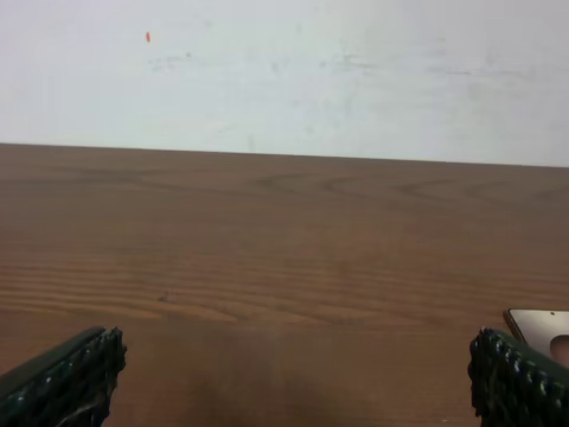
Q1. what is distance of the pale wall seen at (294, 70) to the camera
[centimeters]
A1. In this image, the depth of the pale wall seen at (294, 70) is roughly 55 cm.

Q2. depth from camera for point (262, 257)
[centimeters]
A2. Point (262, 257) lies at roughly 39 cm from the camera.

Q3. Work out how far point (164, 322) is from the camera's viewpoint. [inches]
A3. Point (164, 322) lies at roughly 12 in from the camera.

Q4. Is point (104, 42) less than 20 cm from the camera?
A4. no

